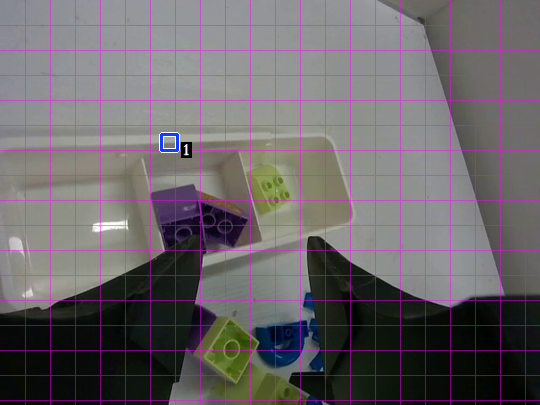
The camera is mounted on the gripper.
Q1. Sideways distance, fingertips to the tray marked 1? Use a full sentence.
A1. The lateral offset of the tray marked 1 from the gripper fingertips is 0.068 metres to the left.

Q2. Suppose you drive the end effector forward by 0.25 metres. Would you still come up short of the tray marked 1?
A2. Nope.

